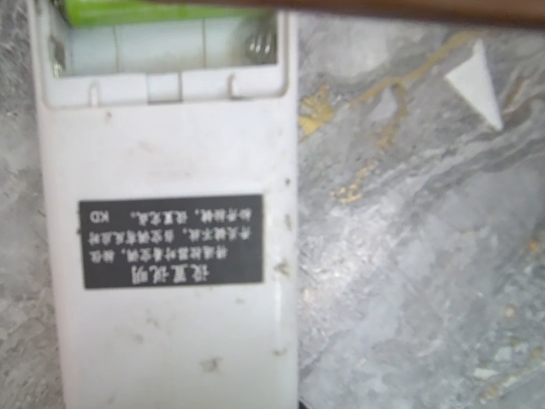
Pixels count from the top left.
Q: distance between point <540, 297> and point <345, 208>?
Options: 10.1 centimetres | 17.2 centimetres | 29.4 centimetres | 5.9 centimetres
5.9 centimetres

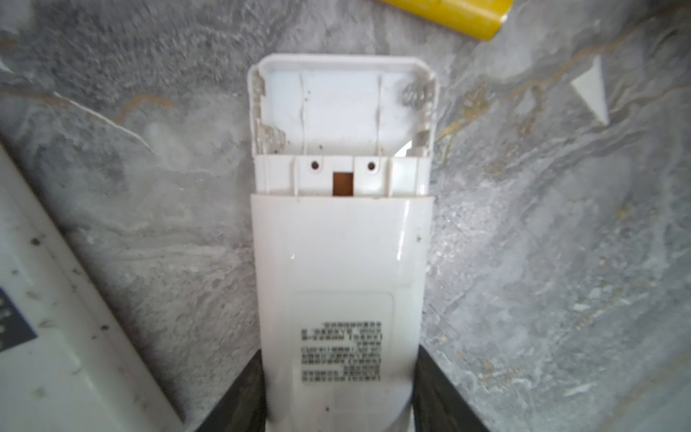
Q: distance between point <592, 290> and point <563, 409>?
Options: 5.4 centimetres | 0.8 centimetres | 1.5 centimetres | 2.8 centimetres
5.4 centimetres

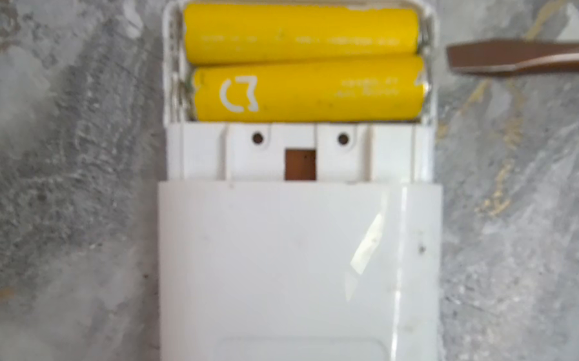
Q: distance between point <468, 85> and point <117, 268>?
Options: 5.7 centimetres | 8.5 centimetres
8.5 centimetres

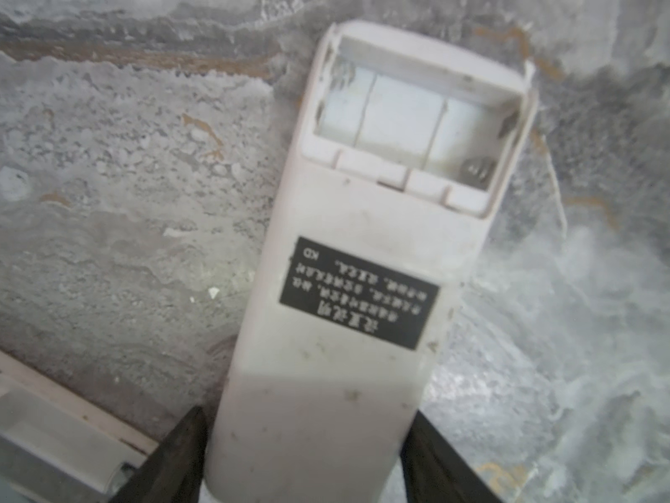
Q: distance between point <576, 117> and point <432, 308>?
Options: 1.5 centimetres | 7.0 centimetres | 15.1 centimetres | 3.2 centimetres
7.0 centimetres

